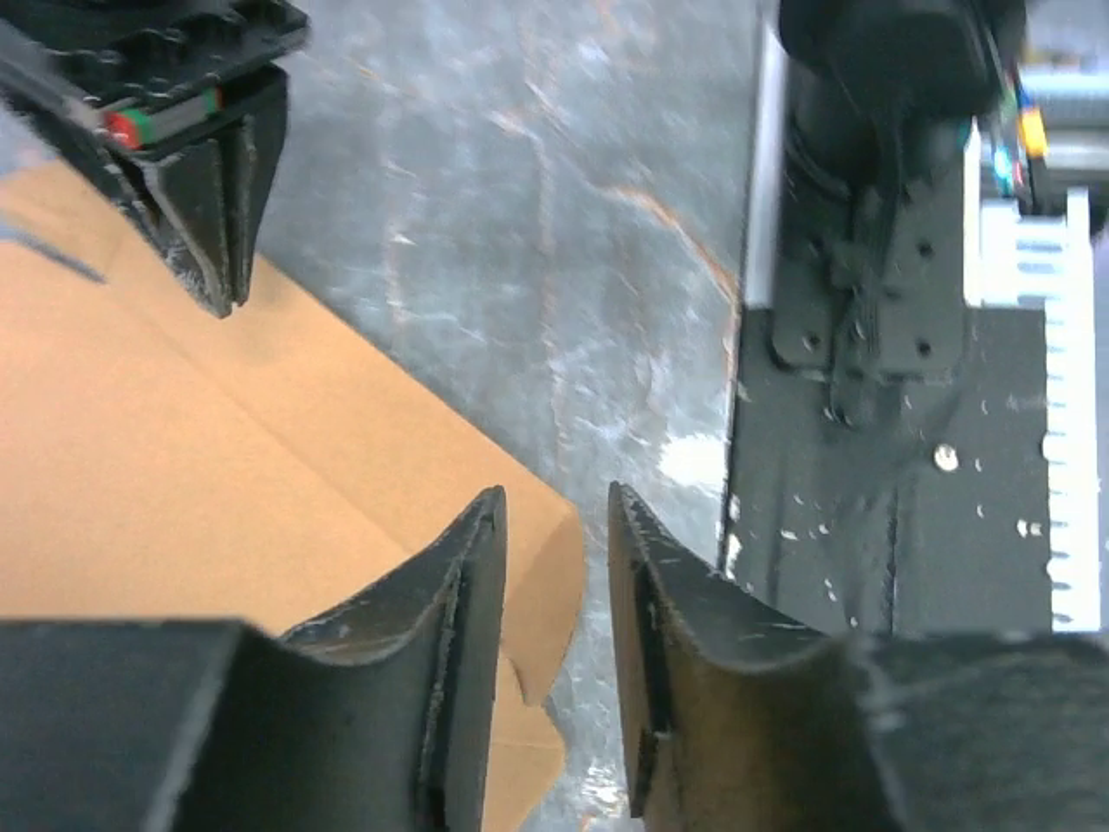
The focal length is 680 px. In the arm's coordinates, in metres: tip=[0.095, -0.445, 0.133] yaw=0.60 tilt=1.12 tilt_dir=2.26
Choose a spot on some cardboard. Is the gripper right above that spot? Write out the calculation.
Cardboard: pixel (248, 467)
Going straight down, the gripper lands at: (619, 539)
Error right in the image ≈ -0.162 m
Error up in the image ≈ 0.034 m
Image right, in the arm's axes = (cos(yaw), sin(yaw)) = (cos(0.60), sin(0.60)) = (0.825, 0.565)
Image up, in the arm's axes = (-sin(yaw), cos(yaw)) = (-0.565, 0.825)
Move = error right × image right + error up × image up = -0.162 × (0.825, 0.565) + 0.034 × (-0.565, 0.825) = (-0.153, -0.063) m
Target = tip + move = (0.095, -0.445) + (-0.153, -0.063) = (-0.058, -0.508) m
Length of the move = √((-0.153)² + (-0.063)²) = 0.165 m
Lined up (within 0.02 m)? 0.165 ≥ 0.02, so no
